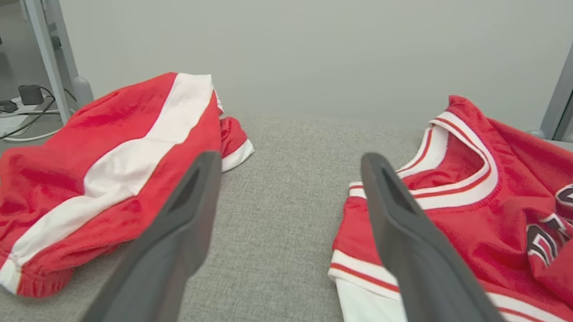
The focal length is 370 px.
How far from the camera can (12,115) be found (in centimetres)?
117.5

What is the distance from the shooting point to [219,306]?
0.698 feet

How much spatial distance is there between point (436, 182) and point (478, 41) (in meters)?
0.418

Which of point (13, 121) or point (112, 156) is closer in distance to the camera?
point (112, 156)

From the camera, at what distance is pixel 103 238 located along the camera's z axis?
0.221m

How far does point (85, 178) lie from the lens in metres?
0.249

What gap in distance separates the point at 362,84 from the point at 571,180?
0.456 metres

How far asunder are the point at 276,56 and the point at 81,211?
0.528 meters

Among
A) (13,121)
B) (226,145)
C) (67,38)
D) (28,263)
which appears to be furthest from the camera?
(13,121)

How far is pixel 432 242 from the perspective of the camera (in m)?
0.073

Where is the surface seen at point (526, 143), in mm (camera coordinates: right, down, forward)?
(195, -14, 288)

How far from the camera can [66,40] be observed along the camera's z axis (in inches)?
31.57

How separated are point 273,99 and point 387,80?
0.228 metres

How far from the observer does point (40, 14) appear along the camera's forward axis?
2.984 ft

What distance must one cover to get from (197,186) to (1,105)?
1.438m

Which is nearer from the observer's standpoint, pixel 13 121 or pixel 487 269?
pixel 487 269

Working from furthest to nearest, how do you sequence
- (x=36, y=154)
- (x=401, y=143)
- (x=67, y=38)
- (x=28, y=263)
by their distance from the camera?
(x=67, y=38), (x=401, y=143), (x=36, y=154), (x=28, y=263)

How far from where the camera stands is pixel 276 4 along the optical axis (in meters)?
0.643

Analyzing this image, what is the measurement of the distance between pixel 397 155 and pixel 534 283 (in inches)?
6.57

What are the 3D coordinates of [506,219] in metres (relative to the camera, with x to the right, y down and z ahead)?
(0.138, 0.037, 0.225)

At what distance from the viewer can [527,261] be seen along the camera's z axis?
20.6 centimetres

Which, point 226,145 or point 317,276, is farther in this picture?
point 226,145

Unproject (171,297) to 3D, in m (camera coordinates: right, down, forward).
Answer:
(-0.022, 0.027, 0.073)
